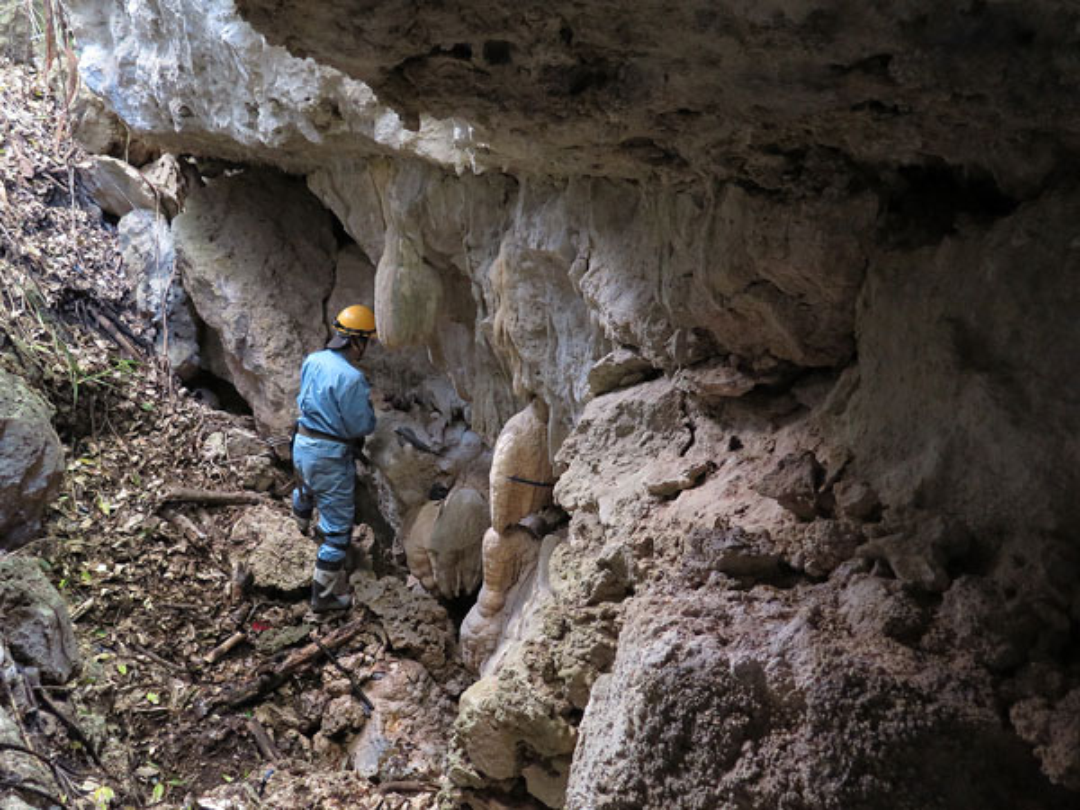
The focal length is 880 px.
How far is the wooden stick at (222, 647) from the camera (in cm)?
501.2
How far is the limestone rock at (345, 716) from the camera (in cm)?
469.1
